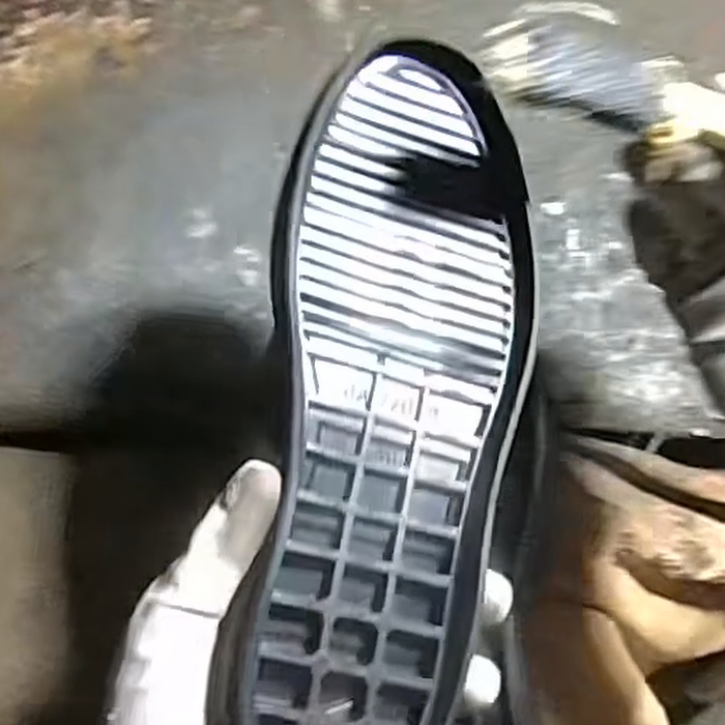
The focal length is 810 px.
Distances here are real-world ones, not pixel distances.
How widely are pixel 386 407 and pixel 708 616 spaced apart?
42.0cm

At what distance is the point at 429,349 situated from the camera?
305 millimetres

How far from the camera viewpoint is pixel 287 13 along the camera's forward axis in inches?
23.82

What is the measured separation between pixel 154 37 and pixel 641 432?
1.442 feet

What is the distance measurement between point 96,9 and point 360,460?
486mm

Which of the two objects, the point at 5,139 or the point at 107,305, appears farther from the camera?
the point at 5,139

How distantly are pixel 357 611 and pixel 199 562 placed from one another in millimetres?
56

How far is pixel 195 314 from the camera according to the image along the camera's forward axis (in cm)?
50.9

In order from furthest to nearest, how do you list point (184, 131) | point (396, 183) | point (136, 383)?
point (184, 131)
point (136, 383)
point (396, 183)

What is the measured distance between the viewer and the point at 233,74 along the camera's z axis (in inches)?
22.83

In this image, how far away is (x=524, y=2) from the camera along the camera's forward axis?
2.004 ft

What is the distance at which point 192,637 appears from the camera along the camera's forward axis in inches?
10.04

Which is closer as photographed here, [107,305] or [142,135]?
[107,305]

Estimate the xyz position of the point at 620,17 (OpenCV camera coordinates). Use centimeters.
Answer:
(18.6, -24.8, 60.1)

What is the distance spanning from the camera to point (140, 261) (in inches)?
20.67

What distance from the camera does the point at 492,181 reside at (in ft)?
1.052

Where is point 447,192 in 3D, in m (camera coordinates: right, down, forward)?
(0.033, -0.066, 0.319)

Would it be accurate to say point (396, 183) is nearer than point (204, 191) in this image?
Yes

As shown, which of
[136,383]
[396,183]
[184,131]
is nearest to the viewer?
[396,183]

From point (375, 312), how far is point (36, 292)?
29.8 cm

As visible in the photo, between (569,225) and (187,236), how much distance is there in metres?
0.246

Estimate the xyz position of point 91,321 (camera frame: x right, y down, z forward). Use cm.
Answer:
(-16.7, -2.5, 50.0)

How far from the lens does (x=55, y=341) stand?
19.36 inches
